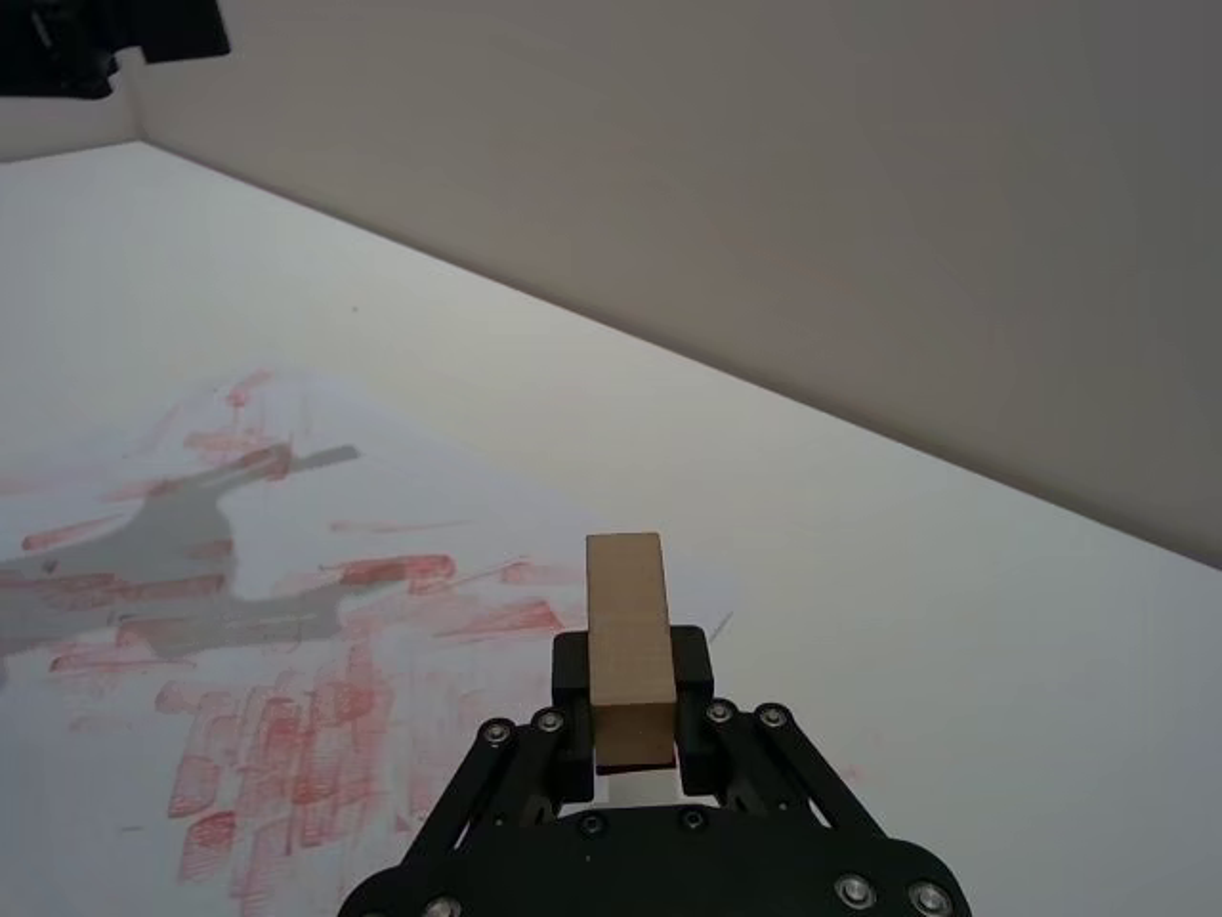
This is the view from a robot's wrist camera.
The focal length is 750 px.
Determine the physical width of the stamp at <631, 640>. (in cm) roughly 1.8 cm
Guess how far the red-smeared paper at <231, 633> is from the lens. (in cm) roughly 25.3 cm
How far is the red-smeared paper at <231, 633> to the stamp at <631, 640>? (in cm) roughly 16.7 cm
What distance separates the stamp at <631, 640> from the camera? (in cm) roughly 15.5 cm
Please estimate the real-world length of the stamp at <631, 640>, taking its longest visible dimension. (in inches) roughly 2.0 in
